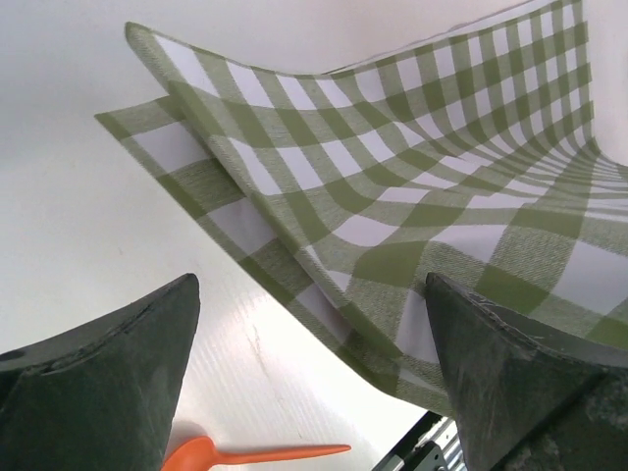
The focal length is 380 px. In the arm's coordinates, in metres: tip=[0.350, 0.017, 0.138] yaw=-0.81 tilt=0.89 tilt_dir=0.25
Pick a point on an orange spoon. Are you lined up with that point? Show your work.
Orange spoon: pixel (197, 455)
Spot straight below the gripper: (297, 278)
Error right in the image ≈ -0.023 m
Error up in the image ≈ -0.143 m
Image right, in the arm's axes = (cos(yaw), sin(yaw)) = (cos(-0.81), sin(-0.81)) = (0.689, -0.724)
Image up, in the arm's axes = (-sin(yaw), cos(yaw)) = (0.724, 0.689)
Move = error right × image right + error up × image up = -0.023 × (0.689, -0.724) + (-0.143) × (0.724, 0.689) = (-0.119, -0.082) m
New position = tip + move = (0.350, 0.017) + (-0.119, -0.082) = (0.231, -0.065) m
Length of the move = √((-0.119)² + (-0.082)²) = 0.145 m
Lined up (within 0.02 m)? 0.145 ≥ 0.02, so no
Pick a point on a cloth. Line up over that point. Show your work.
Cloth: pixel (449, 142)
Spot straight below the gripper: (297, 278)
Error right in the image ≈ 0.217 m
Error up in the image ≈ 0.077 m
Image right, in the arm's axes = (cos(yaw), sin(yaw)) = (cos(-0.81), sin(-0.81)) = (0.689, -0.724)
Image up, in the arm's axes = (-sin(yaw), cos(yaw)) = (0.724, 0.689)
Move = error right × image right + error up × image up = 0.217 × (0.689, -0.724) + 0.077 × (0.724, 0.689) = (0.205, -0.104) m
New position = tip + move = (0.350, 0.017) + (0.205, -0.104) = (0.555, -0.087) m
Length of the move = √(0.205² + (-0.104)²) = 0.230 m
Lined up before the move (within 0.02 m)? 0.230 ≥ 0.02, so no
